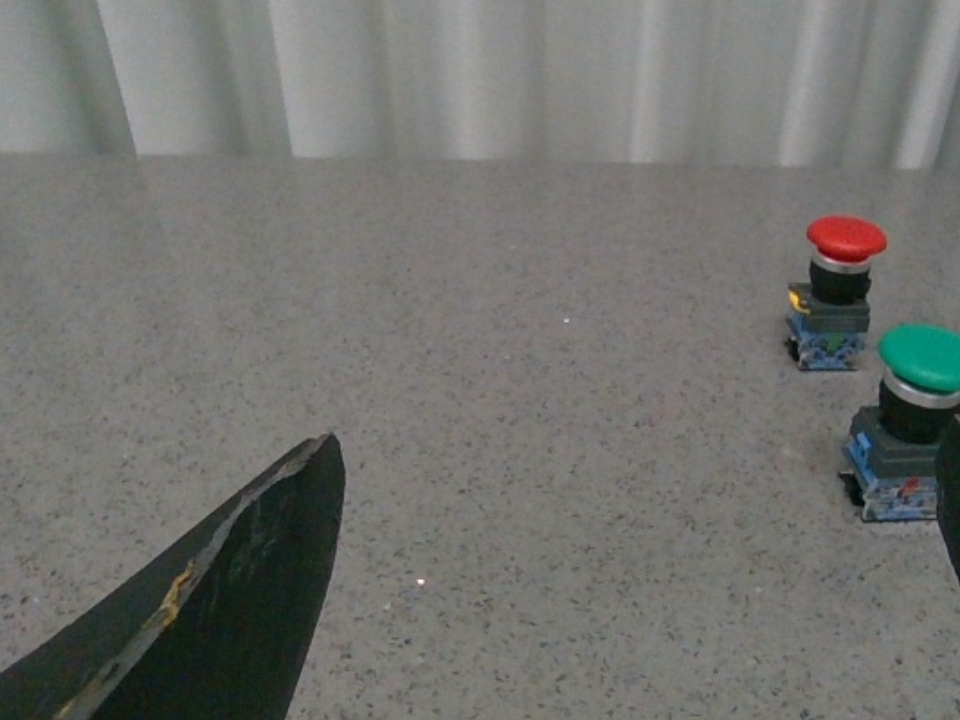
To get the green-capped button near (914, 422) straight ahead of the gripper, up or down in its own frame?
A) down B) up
A) down
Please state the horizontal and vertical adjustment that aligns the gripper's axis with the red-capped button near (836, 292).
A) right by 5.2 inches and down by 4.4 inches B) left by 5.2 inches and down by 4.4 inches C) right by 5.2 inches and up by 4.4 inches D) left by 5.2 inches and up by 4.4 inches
A) right by 5.2 inches and down by 4.4 inches
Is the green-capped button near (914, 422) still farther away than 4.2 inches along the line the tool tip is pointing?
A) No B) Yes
B) Yes
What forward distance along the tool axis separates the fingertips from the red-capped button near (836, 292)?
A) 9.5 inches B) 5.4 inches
A) 9.5 inches
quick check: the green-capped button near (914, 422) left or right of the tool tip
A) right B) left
A) right
